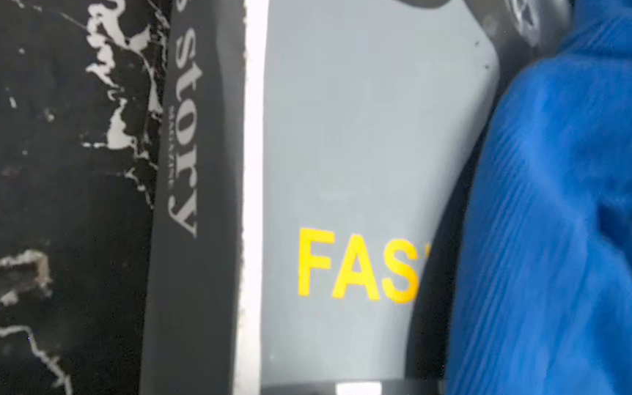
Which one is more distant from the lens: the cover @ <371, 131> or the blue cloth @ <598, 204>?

blue cloth

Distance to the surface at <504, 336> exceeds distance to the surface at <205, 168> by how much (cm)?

2.1

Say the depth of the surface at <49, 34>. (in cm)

9.5

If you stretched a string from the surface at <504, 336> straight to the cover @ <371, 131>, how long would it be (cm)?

5.0

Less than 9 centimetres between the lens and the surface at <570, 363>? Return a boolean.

False

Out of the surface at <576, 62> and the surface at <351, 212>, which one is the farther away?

surface at <576, 62>

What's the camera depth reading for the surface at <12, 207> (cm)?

8.7

